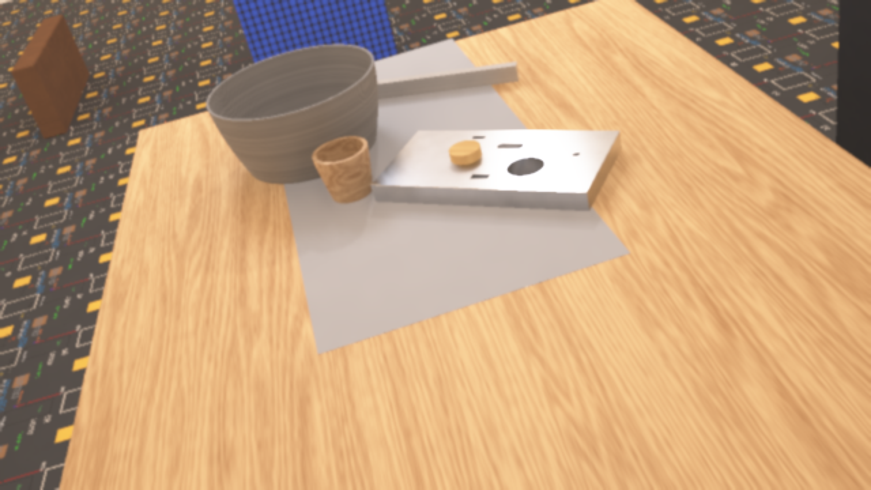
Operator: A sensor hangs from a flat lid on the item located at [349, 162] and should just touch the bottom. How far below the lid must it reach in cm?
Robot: 3.7
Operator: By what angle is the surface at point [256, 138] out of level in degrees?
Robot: 81
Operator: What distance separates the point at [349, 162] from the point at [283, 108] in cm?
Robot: 20.2
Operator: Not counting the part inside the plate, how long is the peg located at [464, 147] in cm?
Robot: 0.8
